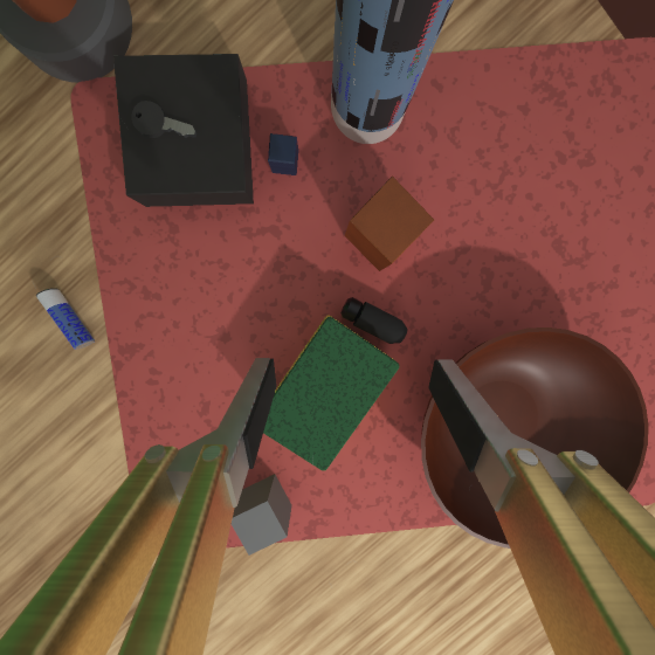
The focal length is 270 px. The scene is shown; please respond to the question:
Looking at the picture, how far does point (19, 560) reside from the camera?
0.24 m

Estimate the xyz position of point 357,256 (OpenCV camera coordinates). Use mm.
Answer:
(25, -59, 223)

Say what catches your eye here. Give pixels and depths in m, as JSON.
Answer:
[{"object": "block", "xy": [387, 225], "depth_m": 0.181}, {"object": "sponge", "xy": [328, 393], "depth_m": 0.191}, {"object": "box", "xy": [197, 104], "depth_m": 0.189}, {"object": "plug", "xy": [374, 321], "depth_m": 0.206}, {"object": "bowl", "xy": [543, 408], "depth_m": 0.233}, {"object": "battery", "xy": [66, 318], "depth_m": 0.210}]

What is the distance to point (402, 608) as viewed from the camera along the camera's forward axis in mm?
251

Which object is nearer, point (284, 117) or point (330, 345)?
point (330, 345)

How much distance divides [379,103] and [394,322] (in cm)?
14.7

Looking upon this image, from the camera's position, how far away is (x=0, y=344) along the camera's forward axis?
0.733 feet

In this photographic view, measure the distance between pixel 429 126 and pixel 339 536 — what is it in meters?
0.36

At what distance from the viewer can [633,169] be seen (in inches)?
8.76

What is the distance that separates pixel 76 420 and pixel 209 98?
0.28m

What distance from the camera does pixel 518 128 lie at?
0.22 m

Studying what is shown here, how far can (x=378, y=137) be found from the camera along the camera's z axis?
20.9 cm

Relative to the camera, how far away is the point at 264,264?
222 millimetres

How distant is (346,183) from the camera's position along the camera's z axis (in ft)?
0.72

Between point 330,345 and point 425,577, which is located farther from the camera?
point 425,577

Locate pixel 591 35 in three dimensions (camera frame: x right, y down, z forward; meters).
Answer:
(0.212, -0.234, 0.214)

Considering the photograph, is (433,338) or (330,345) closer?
(330,345)

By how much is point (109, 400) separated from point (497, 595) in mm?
398
